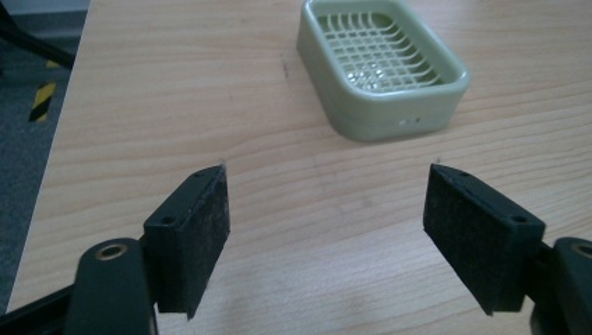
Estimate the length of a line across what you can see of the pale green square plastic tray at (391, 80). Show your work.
Physical size ≈ 10.3 cm
Opposite edges: (307, 70), (467, 70)
Apparent size = 467 - 307 = 160 px
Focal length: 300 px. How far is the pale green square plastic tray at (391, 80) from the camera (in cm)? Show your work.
Depth = focal length × physical size / apparent size = 300 × 10.3 / 160 = 19.3 cm
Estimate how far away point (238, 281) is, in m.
0.137
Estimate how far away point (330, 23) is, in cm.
23.8
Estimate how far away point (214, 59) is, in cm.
23.1
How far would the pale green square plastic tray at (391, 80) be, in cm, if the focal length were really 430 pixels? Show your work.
Depth = focal length × physical size / apparent size = 430 × 10.3 / 160 = 27.7 cm
